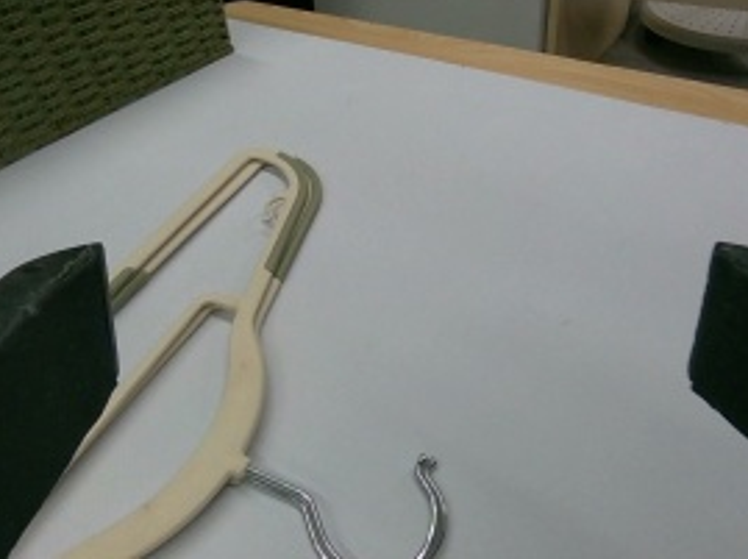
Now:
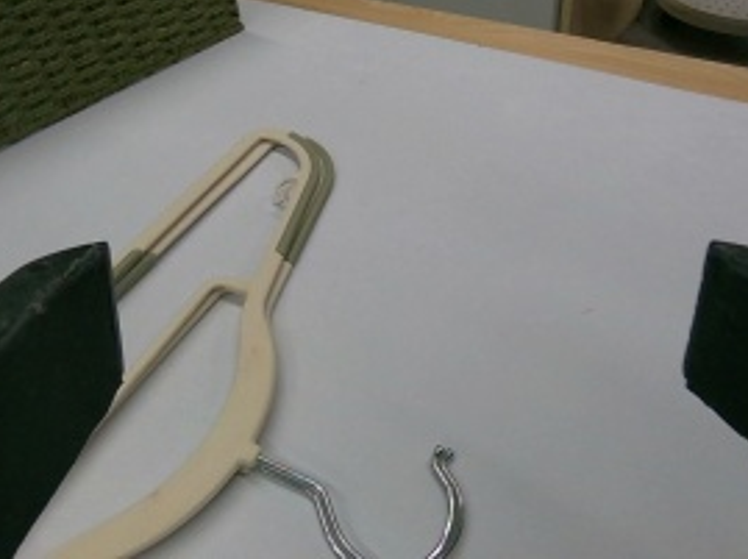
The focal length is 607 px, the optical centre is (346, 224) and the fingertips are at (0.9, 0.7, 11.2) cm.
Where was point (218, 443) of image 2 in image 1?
[208, 456]
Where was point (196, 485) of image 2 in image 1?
[186, 496]
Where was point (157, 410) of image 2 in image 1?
[148, 424]
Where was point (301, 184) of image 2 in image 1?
[290, 202]
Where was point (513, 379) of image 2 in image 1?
[495, 389]
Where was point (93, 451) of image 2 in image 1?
[84, 465]
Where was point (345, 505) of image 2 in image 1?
[332, 513]
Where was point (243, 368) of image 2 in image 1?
[232, 382]
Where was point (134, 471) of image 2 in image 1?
[126, 484]
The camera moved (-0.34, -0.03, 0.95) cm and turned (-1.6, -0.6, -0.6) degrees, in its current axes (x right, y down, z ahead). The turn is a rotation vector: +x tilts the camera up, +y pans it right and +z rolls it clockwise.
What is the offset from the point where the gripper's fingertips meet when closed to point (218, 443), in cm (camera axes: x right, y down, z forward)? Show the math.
In image 1: (208, 456)
Lens distortion: small
With the camera's turn undone = (208, 456) rotated by (1.6, 0.6, 0.6) degrees = (214, 435)
Parallax in y = 435 - 443 = -8 px, too small to triangulate
Depth: about 23.2 cm
Right of the camera = (x - centre x) * depth / focal length = (218 - 346) * 23.2 / 607 = -4.9 cm
Down from the camera = (y - centre y) * depth / focal length = (443 - 224) * 23.2 / 607 = 8.4 cm
From the fingertips = (right, down, depth) - fingertips = (-4.9, 8.4, 23.2) - (0.9, 0.7, 11.2) = (-5.8, 7.7, 12.0) cm
Between the fingers? no
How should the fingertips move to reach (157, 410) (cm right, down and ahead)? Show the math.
In image 1: (148, 424)
Lens distortion: small
With the camera's turn undone = (148, 424) rotated by (1.6, 0.6, 0.6) degrees = (155, 403)
Parallax in y = 403 - 410 = -7 px, too small to triangulate
Depth: about 25.5 cm
Right of the camera = (x - centre x) * depth / focal length = (157 - 346) * 25.5 / 607 = -7.9 cm
Down from the camera = (y - centre y) * depth / focal length = (410 - 224) * 25.5 / 607 = 7.8 cm
From the fingertips = (right, down, depth) - fingertips = (-7.9, 7.8, 25.5) - (0.9, 0.7, 11.2) = (-8.8, 7.1, 14.3) cm
Between the fingers? no
